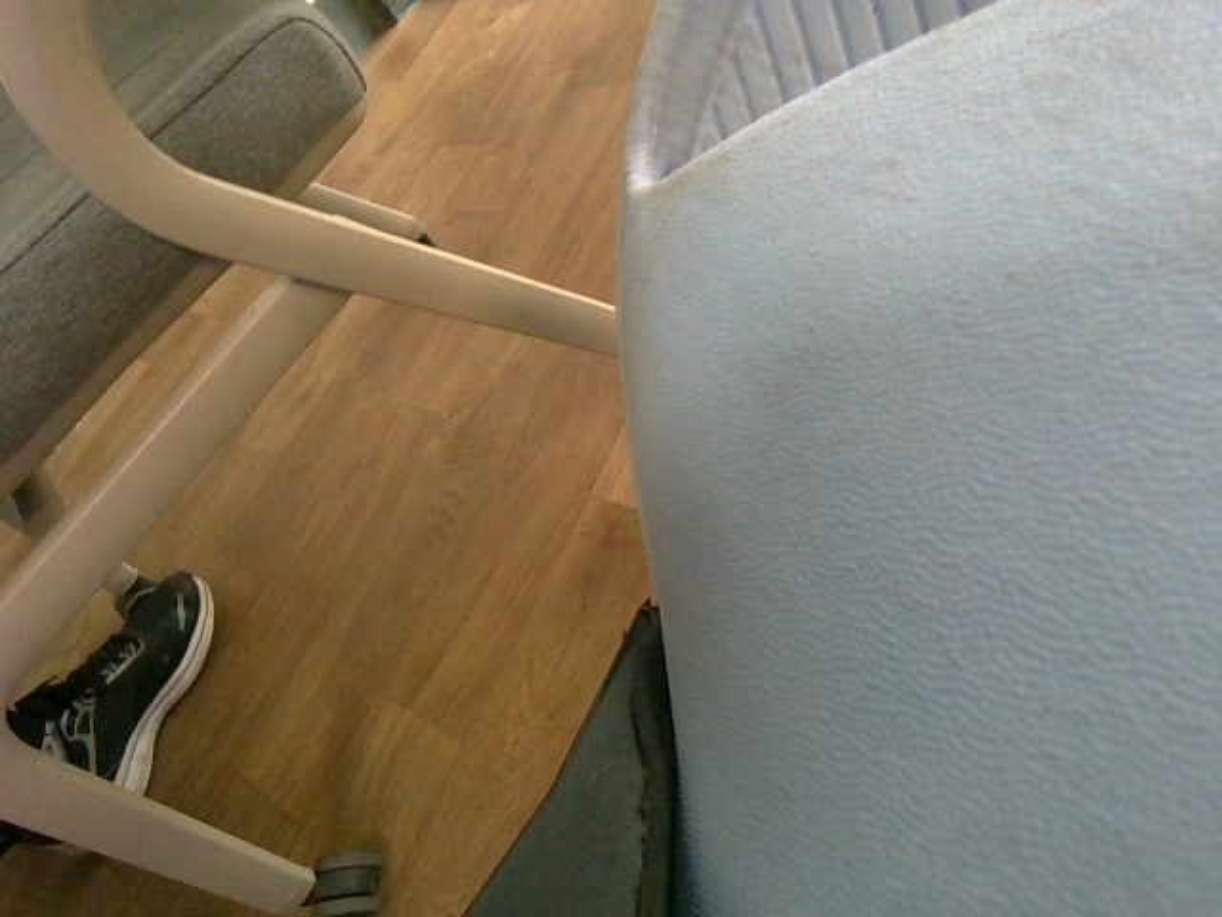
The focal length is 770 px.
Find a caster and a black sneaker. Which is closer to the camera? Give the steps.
Caster: pixel (346, 881), depth ≈ 57.2 cm
Black sneaker: pixel (115, 677), depth ≈ 75.3 cm
Depths: 57.2 < 75.3
Answer: caster
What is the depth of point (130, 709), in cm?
75.3
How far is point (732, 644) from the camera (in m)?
0.07
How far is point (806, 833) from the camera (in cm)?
6.2
